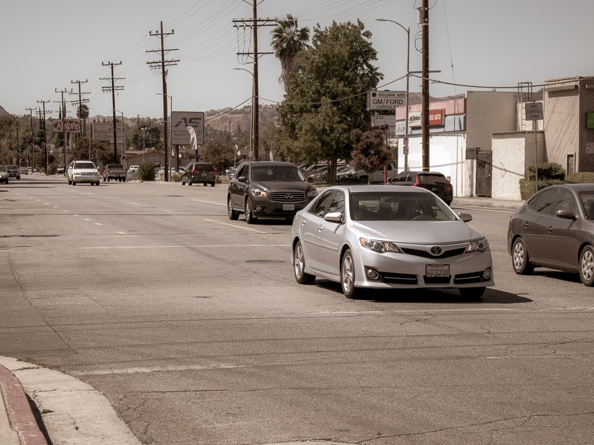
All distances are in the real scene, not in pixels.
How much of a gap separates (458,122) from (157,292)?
4377cm

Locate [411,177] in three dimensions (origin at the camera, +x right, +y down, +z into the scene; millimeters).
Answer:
(5233, -2053, 40891)

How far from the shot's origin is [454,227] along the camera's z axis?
484 inches

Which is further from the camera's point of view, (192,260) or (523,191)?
(523,191)

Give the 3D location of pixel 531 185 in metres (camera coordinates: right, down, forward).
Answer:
(11.54, -1.80, 43.88)

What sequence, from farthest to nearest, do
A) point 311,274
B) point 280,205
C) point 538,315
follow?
point 280,205, point 311,274, point 538,315

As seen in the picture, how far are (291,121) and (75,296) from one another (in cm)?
6034

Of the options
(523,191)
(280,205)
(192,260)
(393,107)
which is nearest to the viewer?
(192,260)

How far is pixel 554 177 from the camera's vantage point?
44.0 metres

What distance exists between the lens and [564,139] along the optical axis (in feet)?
150

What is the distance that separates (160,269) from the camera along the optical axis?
1624cm

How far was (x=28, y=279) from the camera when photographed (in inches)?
581

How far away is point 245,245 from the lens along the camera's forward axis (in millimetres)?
20568

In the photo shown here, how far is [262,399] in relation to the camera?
6.91 m

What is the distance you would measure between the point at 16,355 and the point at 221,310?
10.8ft

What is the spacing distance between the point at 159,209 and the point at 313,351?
26.4 meters

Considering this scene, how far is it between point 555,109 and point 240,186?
79.4 feet

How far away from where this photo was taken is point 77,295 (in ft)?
42.5

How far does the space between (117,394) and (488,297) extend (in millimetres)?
6871

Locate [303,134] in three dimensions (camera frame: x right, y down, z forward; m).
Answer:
(0.51, -6.86, 69.08)

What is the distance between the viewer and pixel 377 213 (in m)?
12.8

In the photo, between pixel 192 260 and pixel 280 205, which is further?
pixel 280 205

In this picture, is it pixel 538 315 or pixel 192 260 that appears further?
pixel 192 260
